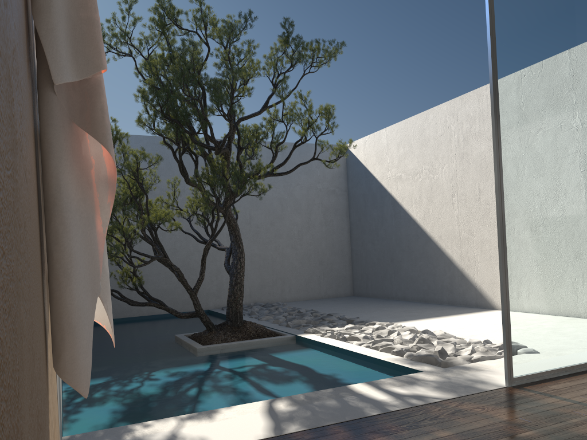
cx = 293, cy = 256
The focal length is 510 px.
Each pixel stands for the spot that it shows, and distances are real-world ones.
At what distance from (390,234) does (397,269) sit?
575mm

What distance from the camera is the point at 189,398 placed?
10.3 feet

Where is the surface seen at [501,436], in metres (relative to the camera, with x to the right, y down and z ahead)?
(0.86, 0.75, 2.10)

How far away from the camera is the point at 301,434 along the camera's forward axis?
88.7 inches

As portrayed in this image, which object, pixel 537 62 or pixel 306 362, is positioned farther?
pixel 306 362

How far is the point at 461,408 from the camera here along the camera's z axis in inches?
98.1

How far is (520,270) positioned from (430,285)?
447 centimetres

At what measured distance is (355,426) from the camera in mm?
2320

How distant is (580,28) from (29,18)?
3243 mm

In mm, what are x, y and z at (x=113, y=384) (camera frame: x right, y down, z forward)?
(-1277, 910, 3604)

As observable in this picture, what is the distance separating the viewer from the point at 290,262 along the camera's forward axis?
8733mm

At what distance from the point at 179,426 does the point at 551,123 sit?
8.91ft

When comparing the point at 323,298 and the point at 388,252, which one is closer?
the point at 388,252

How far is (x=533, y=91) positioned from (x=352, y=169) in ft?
20.0

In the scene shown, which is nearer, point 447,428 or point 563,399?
point 447,428

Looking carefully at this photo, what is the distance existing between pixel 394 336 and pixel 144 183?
3.03 meters

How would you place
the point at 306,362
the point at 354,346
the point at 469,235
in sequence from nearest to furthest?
1. the point at 306,362
2. the point at 354,346
3. the point at 469,235

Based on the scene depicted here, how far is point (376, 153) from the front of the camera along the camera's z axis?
27.4 ft

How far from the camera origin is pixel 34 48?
139cm

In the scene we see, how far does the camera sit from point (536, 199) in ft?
9.76

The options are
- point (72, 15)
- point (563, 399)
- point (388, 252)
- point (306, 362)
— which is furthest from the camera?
point (388, 252)

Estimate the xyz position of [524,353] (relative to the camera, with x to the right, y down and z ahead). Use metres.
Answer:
(1.32, 0.55, 2.91)

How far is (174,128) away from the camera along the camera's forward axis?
4305 mm
